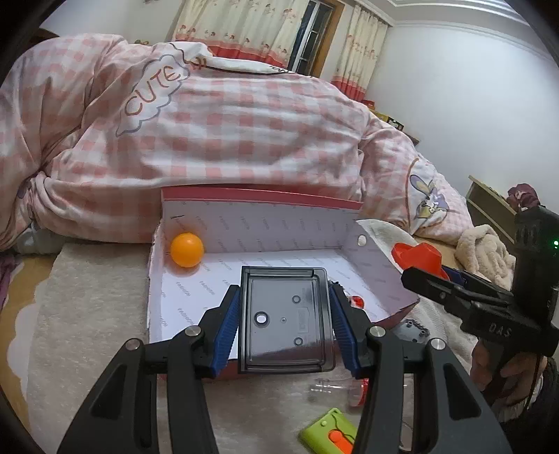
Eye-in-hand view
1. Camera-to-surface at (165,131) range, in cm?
approximately 18.6 centimeters
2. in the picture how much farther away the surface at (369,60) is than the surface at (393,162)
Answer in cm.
approximately 156.6 centimeters
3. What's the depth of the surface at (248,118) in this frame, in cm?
approximately 22.5 centimeters
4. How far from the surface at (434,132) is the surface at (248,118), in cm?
approximately 229.3 centimeters
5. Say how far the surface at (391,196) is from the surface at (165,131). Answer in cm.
approximately 44.6 centimeters
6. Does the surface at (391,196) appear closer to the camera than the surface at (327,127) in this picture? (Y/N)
N
